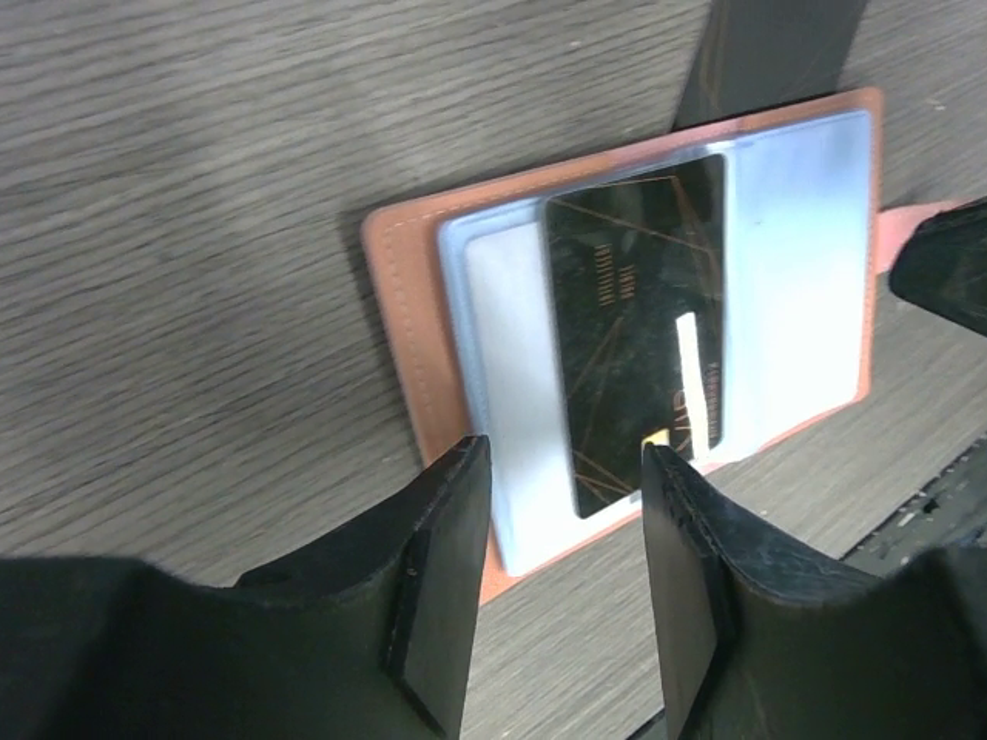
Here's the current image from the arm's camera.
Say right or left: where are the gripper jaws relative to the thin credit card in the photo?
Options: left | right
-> left
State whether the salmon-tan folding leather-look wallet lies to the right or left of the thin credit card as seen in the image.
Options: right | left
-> left
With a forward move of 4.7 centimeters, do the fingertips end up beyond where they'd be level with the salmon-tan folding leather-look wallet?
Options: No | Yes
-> Yes
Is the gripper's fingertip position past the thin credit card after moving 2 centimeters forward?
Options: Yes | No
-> No
